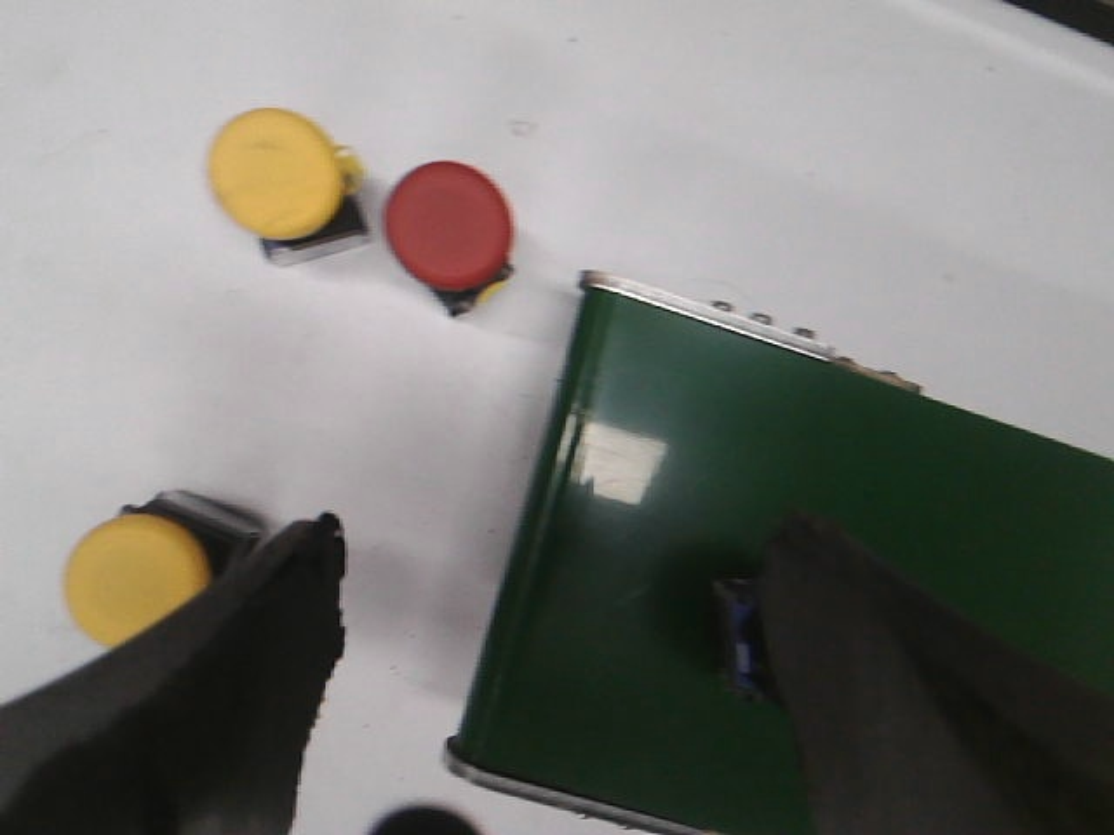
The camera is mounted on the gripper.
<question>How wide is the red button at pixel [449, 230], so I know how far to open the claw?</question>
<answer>about 3.8 centimeters</answer>
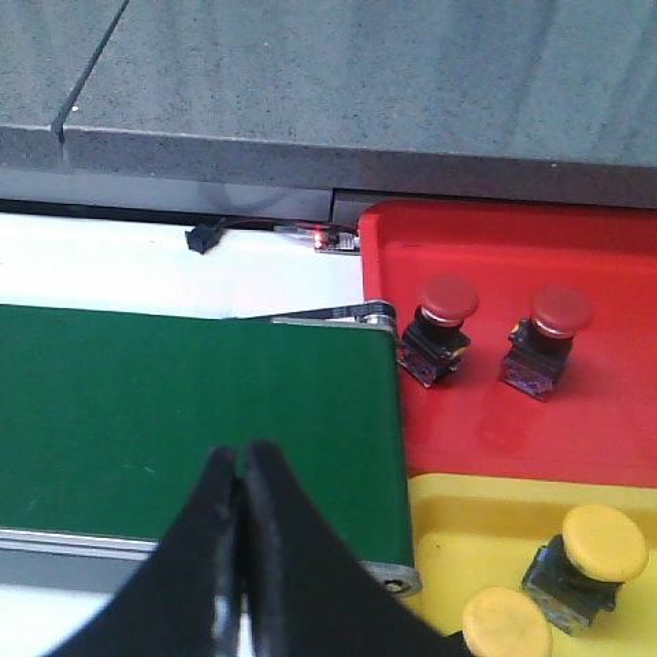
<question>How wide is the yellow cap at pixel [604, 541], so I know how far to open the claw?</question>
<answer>about 3.7 centimeters</answer>
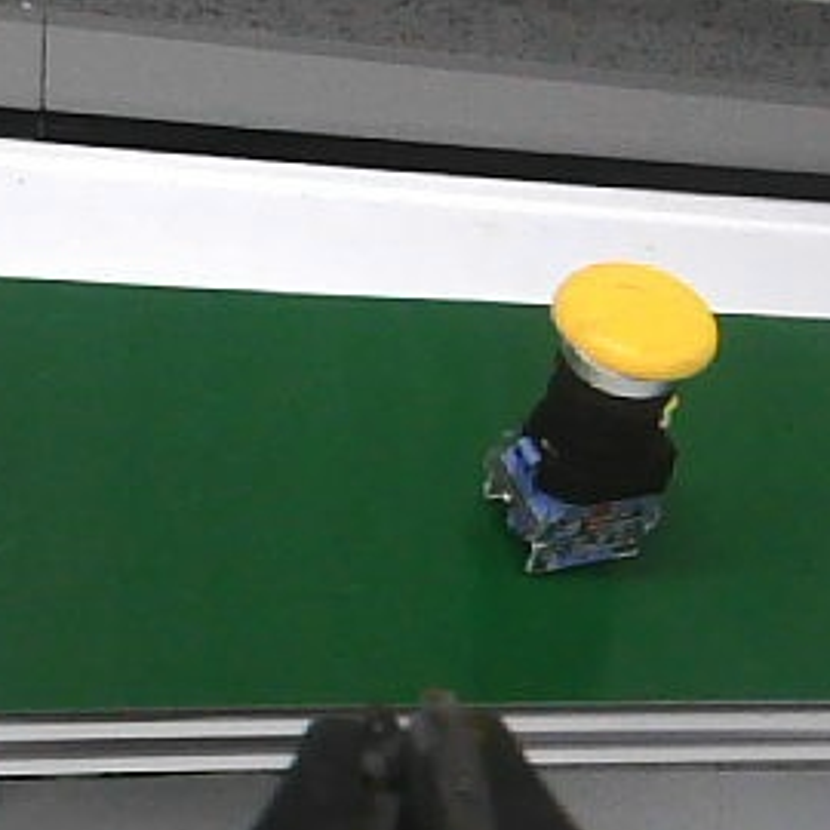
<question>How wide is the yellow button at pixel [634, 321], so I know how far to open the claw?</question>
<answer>about 3.7 centimeters</answer>
